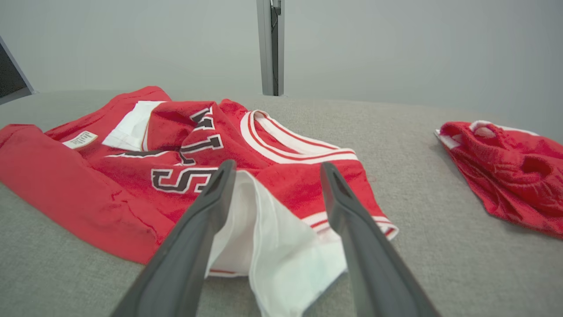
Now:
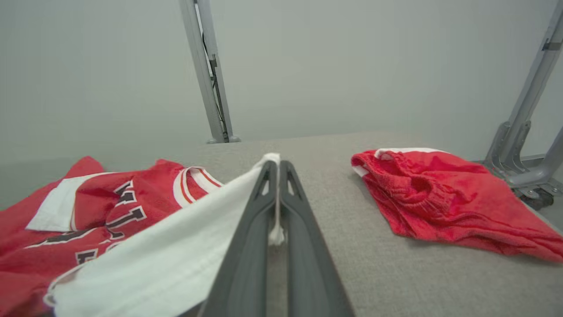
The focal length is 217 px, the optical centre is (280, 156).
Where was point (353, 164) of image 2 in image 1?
[442, 132]
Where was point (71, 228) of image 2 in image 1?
[142, 148]
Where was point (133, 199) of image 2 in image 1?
[211, 126]
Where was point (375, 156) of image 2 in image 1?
[471, 128]
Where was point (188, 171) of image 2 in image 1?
[254, 114]
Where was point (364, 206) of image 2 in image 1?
[451, 180]
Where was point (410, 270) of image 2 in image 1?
[507, 254]
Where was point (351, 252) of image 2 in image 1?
[439, 224]
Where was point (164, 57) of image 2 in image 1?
out of view
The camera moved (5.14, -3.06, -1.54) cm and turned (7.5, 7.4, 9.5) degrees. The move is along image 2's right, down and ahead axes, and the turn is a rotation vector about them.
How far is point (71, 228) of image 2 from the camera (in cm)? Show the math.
In image 1: (142, 148)
Lens distortion: too large to triangulate
Estimated depth ~ 22.9 cm
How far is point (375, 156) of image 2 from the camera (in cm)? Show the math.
In image 1: (471, 128)
Lens distortion: too large to triangulate
Estimated depth ~ 27.5 cm
